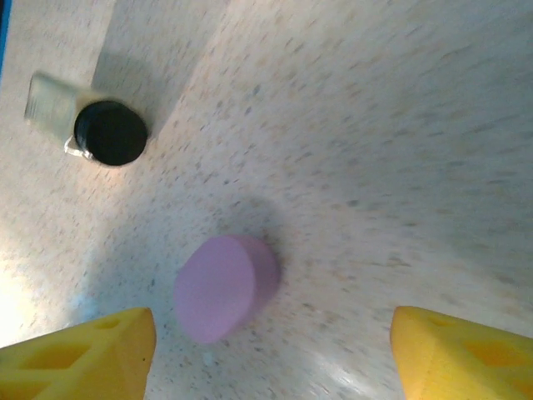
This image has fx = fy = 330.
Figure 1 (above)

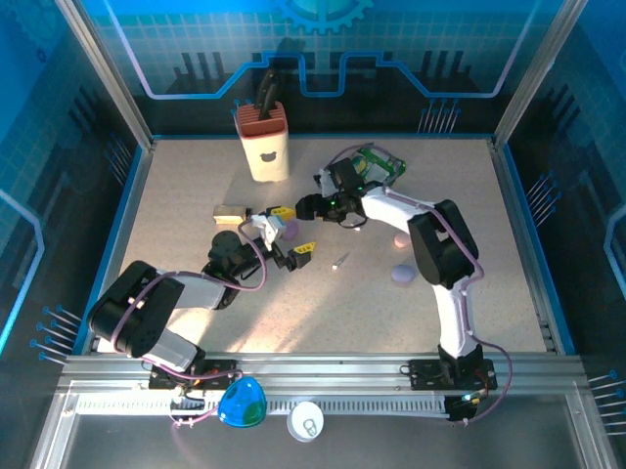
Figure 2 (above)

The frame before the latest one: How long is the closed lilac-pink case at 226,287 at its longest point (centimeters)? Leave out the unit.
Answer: 6.1
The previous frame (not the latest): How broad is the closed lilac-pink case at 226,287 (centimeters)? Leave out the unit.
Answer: 4.2
